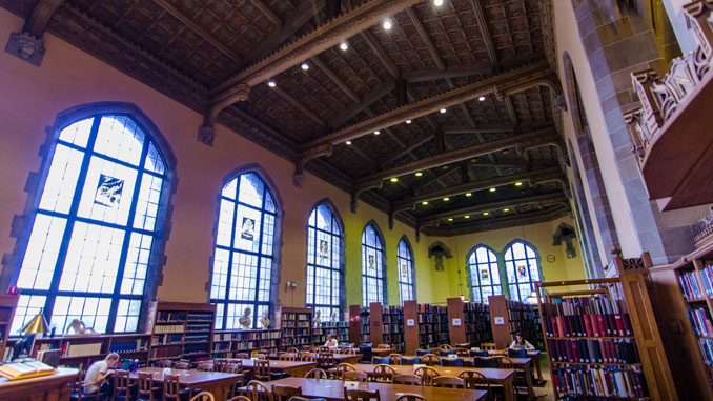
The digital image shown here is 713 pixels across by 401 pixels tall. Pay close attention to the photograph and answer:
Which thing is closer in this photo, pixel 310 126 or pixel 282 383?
pixel 282 383

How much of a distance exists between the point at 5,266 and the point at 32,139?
201 centimetres

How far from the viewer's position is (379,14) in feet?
20.5

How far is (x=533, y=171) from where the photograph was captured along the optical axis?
13.0m

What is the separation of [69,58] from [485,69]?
8717 mm

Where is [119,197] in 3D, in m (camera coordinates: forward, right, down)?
(6.80, -4.53, -0.06)

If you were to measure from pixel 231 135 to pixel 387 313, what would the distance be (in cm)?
712

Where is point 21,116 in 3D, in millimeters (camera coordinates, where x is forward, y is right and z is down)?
(5629, -5300, -1331)

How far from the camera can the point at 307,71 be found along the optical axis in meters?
8.95

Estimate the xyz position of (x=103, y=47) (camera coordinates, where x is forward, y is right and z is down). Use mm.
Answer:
(6754, -4802, -2895)

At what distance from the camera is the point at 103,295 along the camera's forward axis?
6.29 meters

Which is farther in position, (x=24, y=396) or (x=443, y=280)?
(x=443, y=280)

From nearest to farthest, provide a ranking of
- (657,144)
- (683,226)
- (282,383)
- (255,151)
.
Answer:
(657,144) → (683,226) → (282,383) → (255,151)

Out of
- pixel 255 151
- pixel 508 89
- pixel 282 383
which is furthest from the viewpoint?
pixel 255 151

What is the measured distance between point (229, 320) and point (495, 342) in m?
7.12

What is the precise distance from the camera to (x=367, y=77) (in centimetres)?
984

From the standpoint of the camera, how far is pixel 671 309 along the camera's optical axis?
10.4 feet

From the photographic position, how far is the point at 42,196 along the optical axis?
19.1ft

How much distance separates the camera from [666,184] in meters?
2.07

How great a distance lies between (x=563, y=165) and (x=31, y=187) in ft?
44.9

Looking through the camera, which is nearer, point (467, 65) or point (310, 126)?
point (467, 65)

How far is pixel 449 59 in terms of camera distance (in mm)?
9016

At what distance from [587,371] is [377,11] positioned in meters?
6.04
